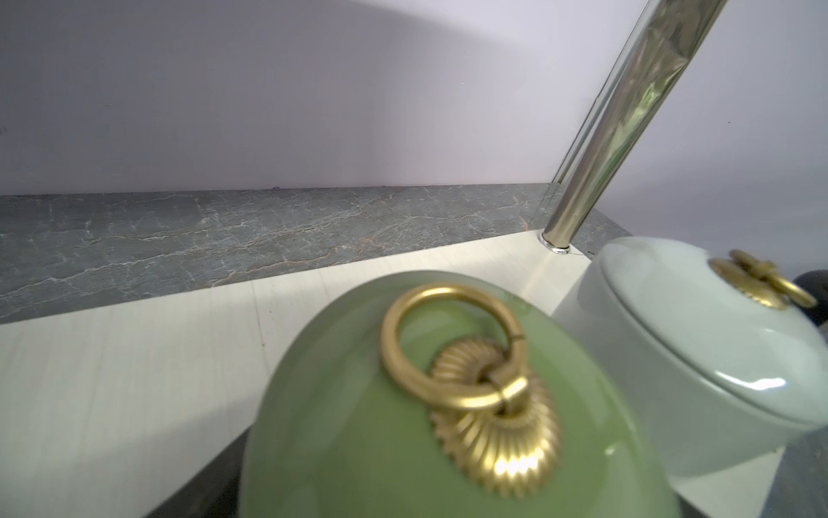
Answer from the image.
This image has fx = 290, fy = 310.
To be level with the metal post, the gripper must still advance 5.5in.
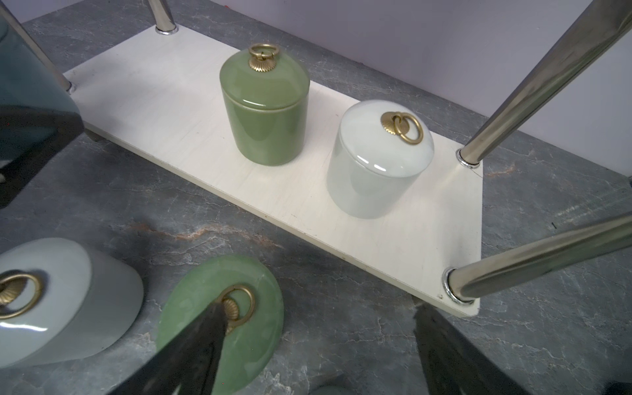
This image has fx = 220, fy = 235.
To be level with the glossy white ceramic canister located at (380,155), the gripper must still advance 3.4in.
